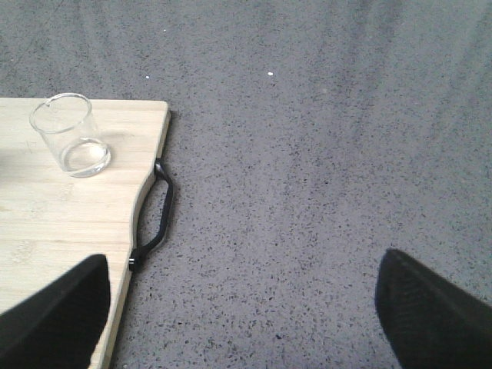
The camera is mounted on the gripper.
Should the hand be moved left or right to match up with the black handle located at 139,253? left
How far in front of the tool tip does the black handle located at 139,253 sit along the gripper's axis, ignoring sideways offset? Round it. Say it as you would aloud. sixteen centimetres
